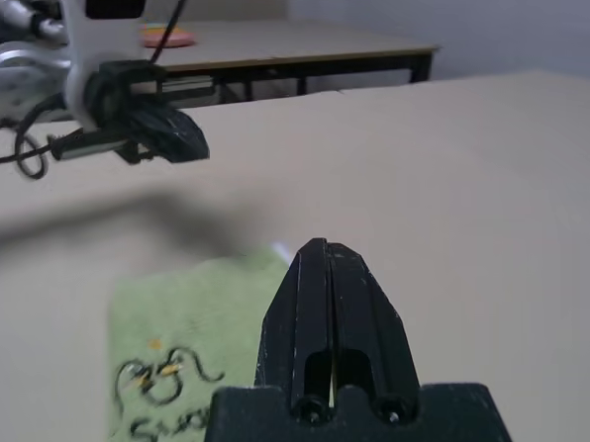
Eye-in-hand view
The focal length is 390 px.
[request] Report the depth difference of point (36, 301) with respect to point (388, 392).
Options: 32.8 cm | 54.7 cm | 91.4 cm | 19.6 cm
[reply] 19.6 cm
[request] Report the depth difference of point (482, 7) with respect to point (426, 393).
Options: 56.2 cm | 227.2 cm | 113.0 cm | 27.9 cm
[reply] 113.0 cm
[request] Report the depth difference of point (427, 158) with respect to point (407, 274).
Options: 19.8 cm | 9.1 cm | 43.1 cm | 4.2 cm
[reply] 19.8 cm
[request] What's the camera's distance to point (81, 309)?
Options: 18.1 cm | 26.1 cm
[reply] 26.1 cm
